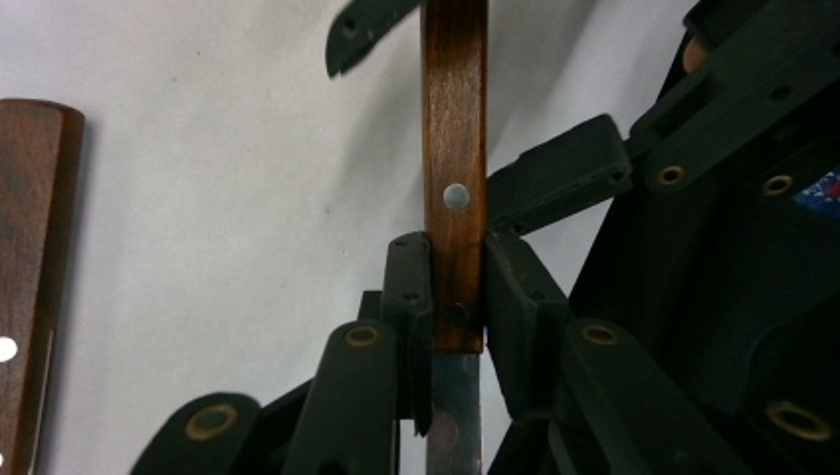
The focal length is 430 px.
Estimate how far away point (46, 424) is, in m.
0.113
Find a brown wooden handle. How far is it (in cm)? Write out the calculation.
Pixel: (42, 125)
Endpoints: (41, 101), (41, 418)
Size in pixels = 418 - 101 = 317 px
Actual size ≈ 8.0 cm
Distance from the camera = focal length × actual size / size in pixels = 430 × 8.0 / 317 = 10.9 cm
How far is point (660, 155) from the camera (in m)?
0.094
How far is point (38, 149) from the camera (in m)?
0.105
